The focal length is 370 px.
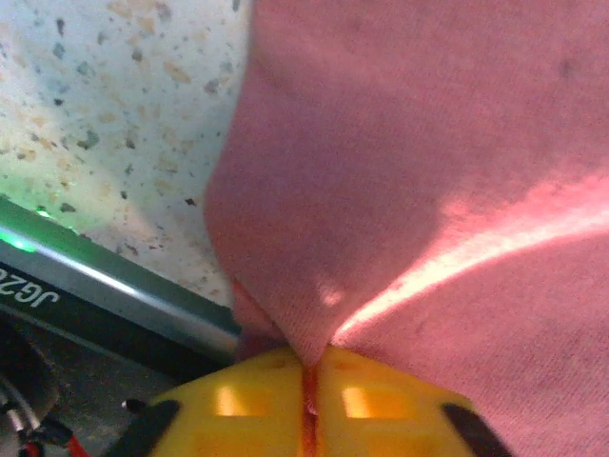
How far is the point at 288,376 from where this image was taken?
7.2cm

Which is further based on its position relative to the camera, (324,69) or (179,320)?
(179,320)

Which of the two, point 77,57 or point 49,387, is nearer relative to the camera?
point 77,57

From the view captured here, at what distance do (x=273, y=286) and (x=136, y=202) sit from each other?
3.3 centimetres

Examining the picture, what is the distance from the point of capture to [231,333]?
8.9cm

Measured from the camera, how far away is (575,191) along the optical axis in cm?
6.3

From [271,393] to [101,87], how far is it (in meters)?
0.063

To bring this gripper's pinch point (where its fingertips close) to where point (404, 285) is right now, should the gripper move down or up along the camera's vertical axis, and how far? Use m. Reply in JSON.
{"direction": "up", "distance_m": 0.023}

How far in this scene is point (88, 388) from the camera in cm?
9.5

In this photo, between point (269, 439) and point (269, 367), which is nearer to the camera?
point (269, 439)

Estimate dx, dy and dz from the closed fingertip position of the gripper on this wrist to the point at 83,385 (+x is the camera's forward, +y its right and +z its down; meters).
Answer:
(0.001, -0.058, 0.006)

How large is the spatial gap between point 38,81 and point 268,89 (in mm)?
41

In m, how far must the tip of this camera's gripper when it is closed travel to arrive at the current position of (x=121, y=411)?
0.053

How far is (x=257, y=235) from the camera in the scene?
75 millimetres

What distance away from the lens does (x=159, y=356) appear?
92 millimetres

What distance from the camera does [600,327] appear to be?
0.075 meters

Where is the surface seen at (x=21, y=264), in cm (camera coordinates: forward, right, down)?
(8.4, -6.5, 0.8)

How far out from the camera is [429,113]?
6.2cm

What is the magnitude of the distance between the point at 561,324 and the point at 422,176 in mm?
45

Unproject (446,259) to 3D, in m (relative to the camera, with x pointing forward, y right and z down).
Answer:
(0.073, 0.028, 0.006)

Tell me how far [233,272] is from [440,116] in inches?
1.99

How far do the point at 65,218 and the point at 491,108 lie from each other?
8.6cm

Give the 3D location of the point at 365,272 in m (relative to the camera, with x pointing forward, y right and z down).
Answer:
(0.074, 0.012, 0.009)

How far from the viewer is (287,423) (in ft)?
0.189

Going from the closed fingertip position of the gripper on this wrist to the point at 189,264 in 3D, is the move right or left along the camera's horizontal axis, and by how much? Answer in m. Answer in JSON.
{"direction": "left", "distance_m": 0.027}
